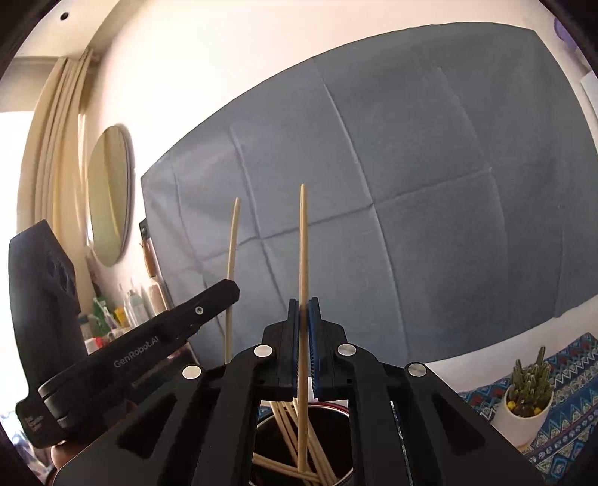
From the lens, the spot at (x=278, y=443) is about 155 millimeters away.
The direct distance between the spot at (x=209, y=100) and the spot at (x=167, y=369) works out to 714 millimeters.
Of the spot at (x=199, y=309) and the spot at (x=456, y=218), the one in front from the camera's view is the spot at (x=199, y=309).
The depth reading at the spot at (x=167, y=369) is 512 millimeters.
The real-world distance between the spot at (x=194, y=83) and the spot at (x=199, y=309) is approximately 588 millimeters.
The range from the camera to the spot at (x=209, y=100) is 421 millimeters.
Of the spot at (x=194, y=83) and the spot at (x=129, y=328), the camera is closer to the spot at (x=194, y=83).
